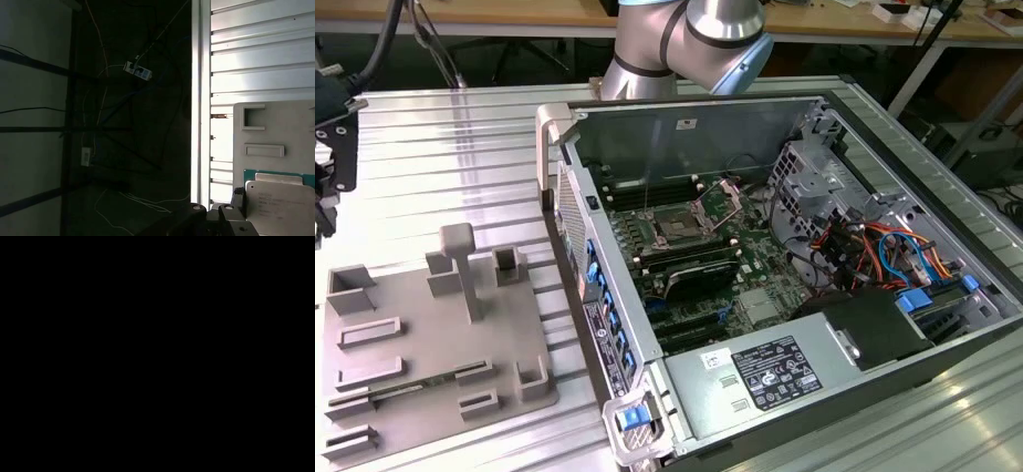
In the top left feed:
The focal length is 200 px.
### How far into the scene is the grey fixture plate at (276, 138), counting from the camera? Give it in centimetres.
29.2 cm

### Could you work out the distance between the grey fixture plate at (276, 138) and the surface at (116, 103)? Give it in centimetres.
113.8 cm

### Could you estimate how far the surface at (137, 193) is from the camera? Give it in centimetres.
124.2 cm

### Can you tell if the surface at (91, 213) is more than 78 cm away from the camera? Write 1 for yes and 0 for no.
1

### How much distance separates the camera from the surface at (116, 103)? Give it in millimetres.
1326 mm

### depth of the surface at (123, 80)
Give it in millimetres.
1317 mm

